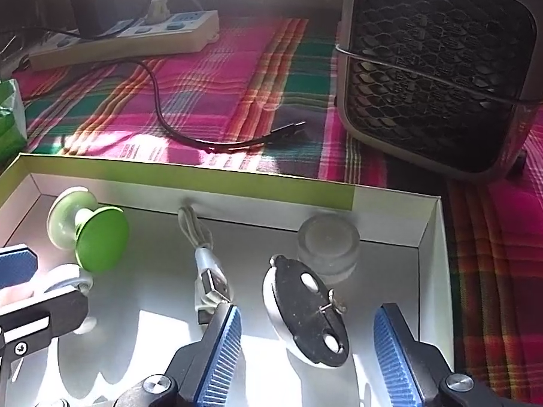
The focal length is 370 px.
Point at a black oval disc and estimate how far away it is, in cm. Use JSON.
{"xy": [310, 325], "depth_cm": 12.2}
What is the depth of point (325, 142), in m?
0.233
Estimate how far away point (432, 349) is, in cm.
9.0
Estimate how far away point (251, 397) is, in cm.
12.9
